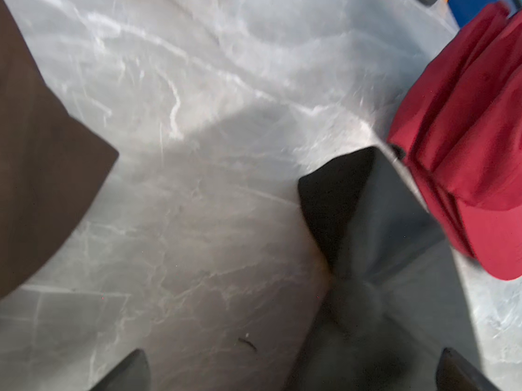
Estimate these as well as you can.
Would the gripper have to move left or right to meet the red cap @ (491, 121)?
right
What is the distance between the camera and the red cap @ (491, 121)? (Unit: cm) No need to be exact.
26
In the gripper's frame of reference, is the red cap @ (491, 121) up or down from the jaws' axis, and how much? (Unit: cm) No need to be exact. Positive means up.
2
